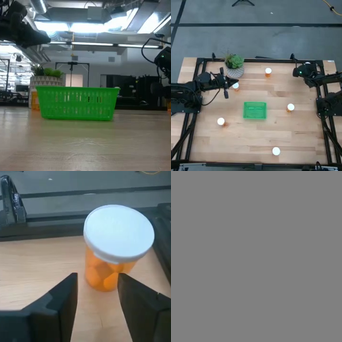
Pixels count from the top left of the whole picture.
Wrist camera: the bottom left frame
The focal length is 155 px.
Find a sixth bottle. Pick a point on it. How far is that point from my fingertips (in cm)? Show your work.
Where the fingertips would meet: pixel (98, 282), depth: about 10.9 cm
Sixth bottle: pixel (117, 247), depth: about 9.4 cm
Forward = object depth - fingertip depth = 9.4 - 10.9 = -1.5 cm
Right of the fingertips: about 1.0 cm
Down from the fingertips: about -2.4 cm
Straight-line distance = sqrt(forward^2 + right^2 + down^2) = sqrt((-1.5)^2 + 1.0^2 + (-2.4)^2) = 3.0 cm
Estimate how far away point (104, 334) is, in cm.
12.6
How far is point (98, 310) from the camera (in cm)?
13.6
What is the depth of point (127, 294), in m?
0.087
